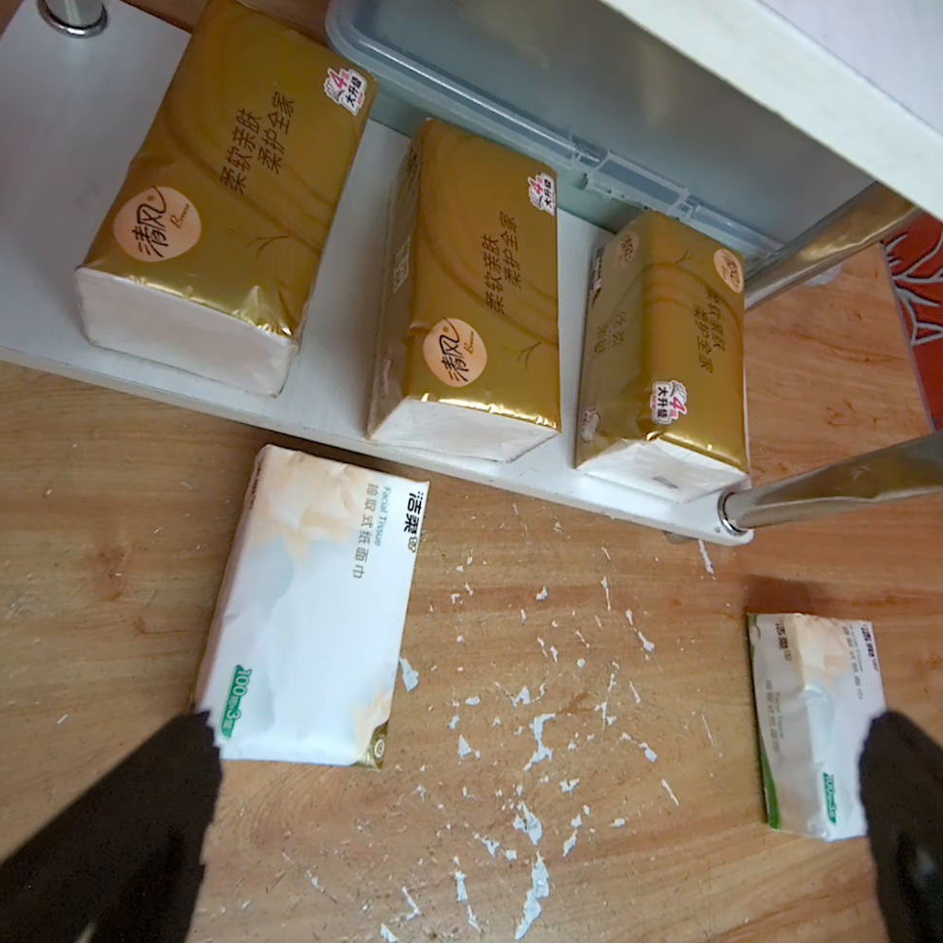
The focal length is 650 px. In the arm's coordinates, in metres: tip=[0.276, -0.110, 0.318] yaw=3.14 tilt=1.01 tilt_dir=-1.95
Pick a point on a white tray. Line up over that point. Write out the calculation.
White tray: at (40, 139)
Spot straight below the gripper: (255, 714)
Gap right in the picture: about -0.139 m
Gap up in the picture: about 0.238 m
Picture right, in the arm's axes = (cos(yaw), sin(yaw)) = (cos(3.14), sin(3.14)) = (-1.000, 0.002)
Picture up, in the arm's axes = (-sin(yaw), cos(yaw)) = (-0.002, -1.000)
Move = gap right * picture right + gap up * picture up = -0.139 * (-1.000, 0.002) + 0.238 * (-0.002, -1.000) = (0.139, -0.238) m
Target = tip + move = (0.276, -0.110) + (0.139, -0.238) = (0.415, -0.348) m
Distance to move = sqrt(0.139^2 + (-0.238)^2) = 0.276 m
Lined up to begin with (within 0.02 m)? 0.276 >= 0.02, so no
